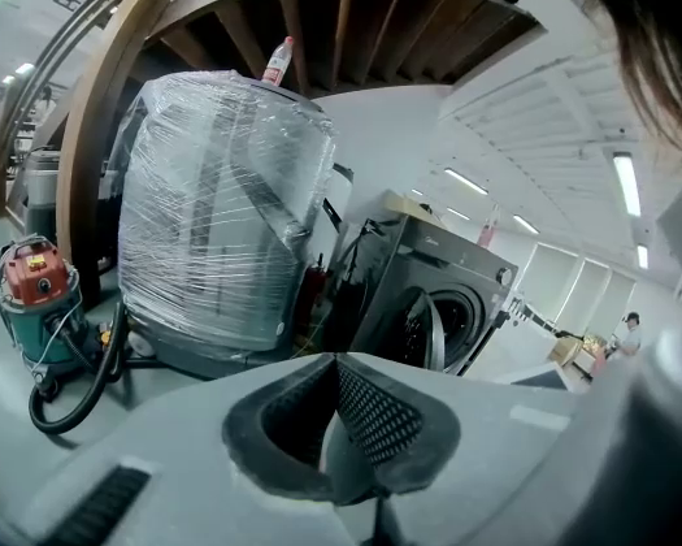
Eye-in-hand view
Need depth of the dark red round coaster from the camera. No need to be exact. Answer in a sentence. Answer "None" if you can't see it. None
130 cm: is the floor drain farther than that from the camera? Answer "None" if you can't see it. None
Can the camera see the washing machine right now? Yes.
